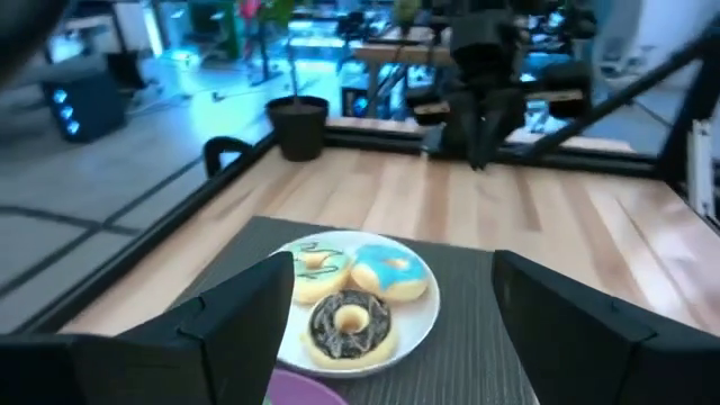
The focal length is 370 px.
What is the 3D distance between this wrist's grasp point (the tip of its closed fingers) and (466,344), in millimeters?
274

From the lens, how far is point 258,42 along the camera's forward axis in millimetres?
4396

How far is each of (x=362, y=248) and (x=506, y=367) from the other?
17.7cm

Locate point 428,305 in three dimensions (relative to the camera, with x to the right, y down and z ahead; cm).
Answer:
(6.6, 10.0, 36.8)

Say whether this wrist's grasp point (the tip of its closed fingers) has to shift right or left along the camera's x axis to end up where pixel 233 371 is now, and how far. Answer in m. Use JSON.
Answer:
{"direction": "left", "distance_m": 0.035}

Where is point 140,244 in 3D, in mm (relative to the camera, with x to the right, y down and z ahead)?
(-271, 47, 442)

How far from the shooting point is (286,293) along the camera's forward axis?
98 millimetres

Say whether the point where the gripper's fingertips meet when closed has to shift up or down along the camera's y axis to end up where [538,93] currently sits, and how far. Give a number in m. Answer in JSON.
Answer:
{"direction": "up", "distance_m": 0.129}

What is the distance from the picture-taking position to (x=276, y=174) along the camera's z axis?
2.135 ft

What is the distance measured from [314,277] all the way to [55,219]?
87.41 inches

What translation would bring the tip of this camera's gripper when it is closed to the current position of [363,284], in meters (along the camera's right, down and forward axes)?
(-0.009, 0.058, 0.252)

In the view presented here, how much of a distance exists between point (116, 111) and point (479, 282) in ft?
11.964

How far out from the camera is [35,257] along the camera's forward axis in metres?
1.658

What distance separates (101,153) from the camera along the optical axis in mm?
2679

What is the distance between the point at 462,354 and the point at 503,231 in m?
0.225

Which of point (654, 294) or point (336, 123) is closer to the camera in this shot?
point (654, 294)

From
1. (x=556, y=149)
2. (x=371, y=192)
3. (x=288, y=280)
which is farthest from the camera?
(x=556, y=149)

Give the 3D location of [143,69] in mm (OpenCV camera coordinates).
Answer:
(-2281, -1427, 3761)

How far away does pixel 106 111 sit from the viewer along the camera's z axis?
3025mm

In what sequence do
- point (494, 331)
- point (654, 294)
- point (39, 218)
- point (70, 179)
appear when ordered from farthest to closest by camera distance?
point (70, 179) > point (39, 218) > point (654, 294) > point (494, 331)

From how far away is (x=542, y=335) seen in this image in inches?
3.18

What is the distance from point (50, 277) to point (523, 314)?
2015mm

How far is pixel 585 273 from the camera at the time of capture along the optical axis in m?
0.430

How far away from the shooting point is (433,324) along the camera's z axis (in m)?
0.349

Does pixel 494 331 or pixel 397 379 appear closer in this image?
pixel 397 379

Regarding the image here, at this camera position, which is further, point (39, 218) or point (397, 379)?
point (39, 218)

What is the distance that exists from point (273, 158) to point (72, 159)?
2.696 meters
